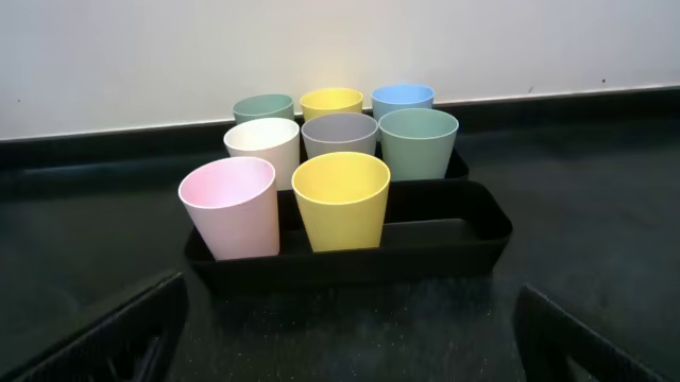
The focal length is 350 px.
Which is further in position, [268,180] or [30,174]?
[30,174]

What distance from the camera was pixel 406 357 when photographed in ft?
0.743

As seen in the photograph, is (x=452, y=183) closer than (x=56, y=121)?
Yes

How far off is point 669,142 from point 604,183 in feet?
0.533

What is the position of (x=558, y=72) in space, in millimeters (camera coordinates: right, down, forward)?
(311, -164, 470)

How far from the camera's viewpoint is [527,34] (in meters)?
0.442

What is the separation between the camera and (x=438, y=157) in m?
0.319

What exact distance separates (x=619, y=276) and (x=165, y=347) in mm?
324

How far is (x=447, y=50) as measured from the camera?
44.7 centimetres

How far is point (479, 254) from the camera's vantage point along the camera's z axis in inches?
10.26

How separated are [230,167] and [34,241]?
0.877 feet

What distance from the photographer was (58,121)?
0.491 m

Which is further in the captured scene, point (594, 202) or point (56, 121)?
point (56, 121)

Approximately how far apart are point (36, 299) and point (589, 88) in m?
0.692

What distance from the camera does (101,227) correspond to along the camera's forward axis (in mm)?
382

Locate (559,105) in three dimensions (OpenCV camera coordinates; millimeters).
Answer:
(319, -122, 480)

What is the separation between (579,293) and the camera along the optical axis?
0.257 meters

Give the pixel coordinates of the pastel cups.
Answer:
(340, 202)
